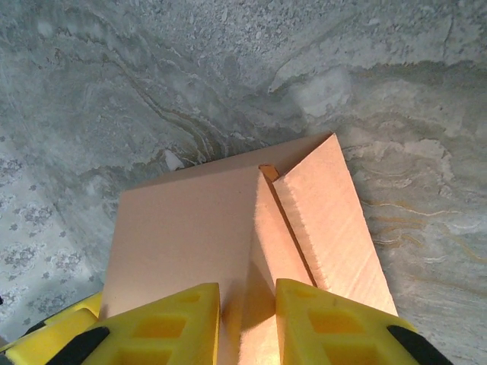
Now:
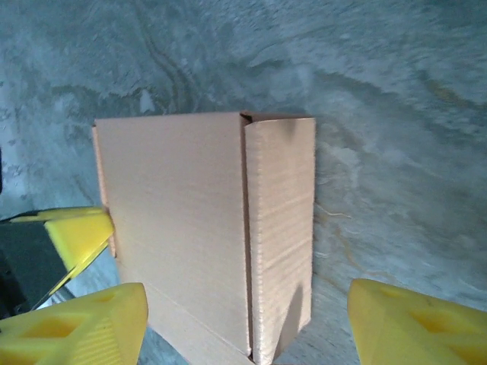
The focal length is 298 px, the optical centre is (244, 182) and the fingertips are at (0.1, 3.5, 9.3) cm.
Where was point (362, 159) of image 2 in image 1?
[448, 146]
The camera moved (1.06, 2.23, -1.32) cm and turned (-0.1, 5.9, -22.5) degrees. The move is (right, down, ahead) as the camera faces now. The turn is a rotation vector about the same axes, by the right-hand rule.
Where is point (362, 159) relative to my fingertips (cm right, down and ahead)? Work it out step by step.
Same point in image 1: (448, 146)
Lens distortion: small
Without the rotation = (448, 146) rotated by (0.1, -5.9, 22.5) degrees = (405, 218)
Shift in y = 218 - 159 = 59 px
Pixels from centre = 218 - 182 = 36 px
Depth = (focal length * move down - pixels from centre * move ahead) / shift = (298 * 2.23 - 36 * (-1.32)) / 59 = (664.54 - (-47.52)) / 59 = 712.06 / 59 = 12.1 cm
Right of the camera = (x - centre x) * depth / focal length = (362 - 244) * 12.1 / 298 = 4.8 cm
Down from the camera = (y - centre y) * depth / focal length = (159 - 182) * 12.1 / 298 = -0.9 cm
From the fingertips = (right, down, depth) - fingertips = (4.8, -0.9, 12.1) - (0.1, 3.5, 9.3) = (4.7, -4.4, 2.8) cm
Would closing now pinch that exact spot? no
